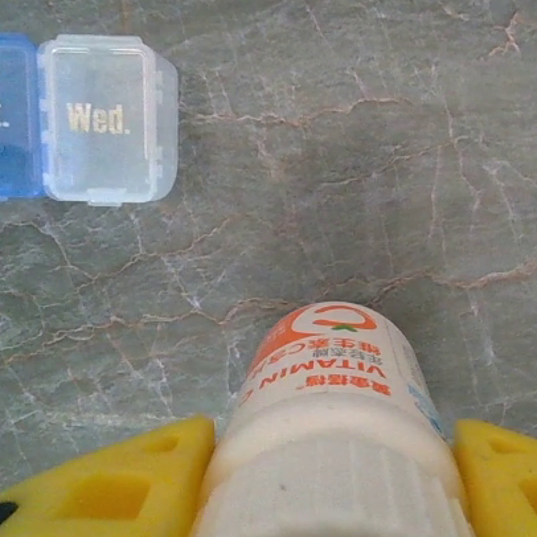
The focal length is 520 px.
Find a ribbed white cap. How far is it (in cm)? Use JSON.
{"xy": [326, 504], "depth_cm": 6.2}
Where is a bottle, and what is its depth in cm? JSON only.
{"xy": [332, 478], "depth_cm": 6.6}
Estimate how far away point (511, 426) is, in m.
0.16
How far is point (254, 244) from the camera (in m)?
0.15
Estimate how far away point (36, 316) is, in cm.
15.8
